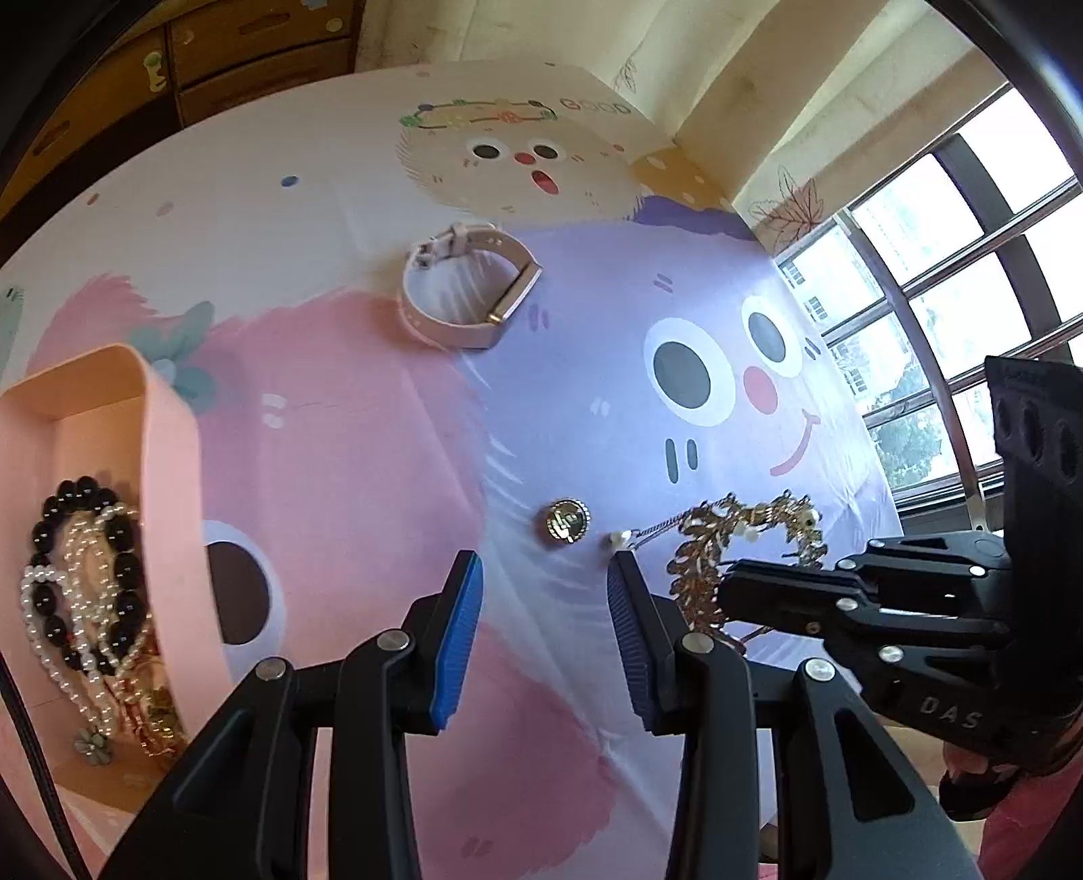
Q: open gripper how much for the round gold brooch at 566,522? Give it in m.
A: That'd be about 0.021 m.
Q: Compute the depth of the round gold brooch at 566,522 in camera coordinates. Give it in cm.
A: Roughly 17.7 cm.
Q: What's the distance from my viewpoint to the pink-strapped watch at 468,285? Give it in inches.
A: Looks like 7.5 in.
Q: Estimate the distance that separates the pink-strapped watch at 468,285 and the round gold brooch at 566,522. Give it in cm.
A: Just about 12.2 cm.
